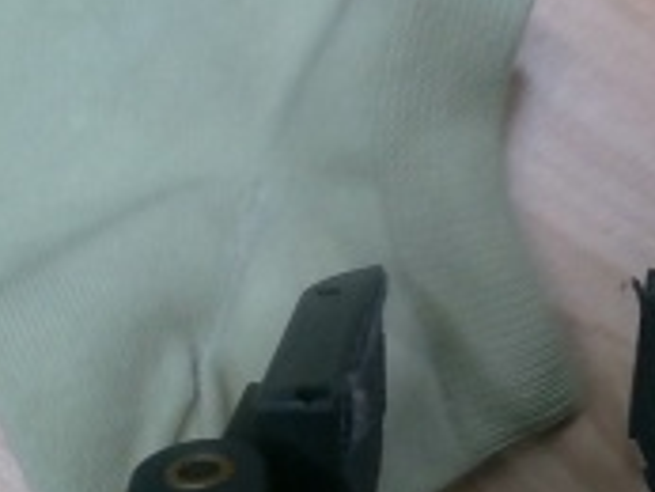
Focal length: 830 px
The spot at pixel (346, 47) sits 12.5 centimeters from the camera.
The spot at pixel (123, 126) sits 13.4 centimeters from the camera.
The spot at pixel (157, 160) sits 13.0 centimeters from the camera.
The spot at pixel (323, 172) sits 12.3 centimeters from the camera.
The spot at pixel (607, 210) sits 11.9 centimeters from the camera.
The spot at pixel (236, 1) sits 14.1 centimeters from the camera.
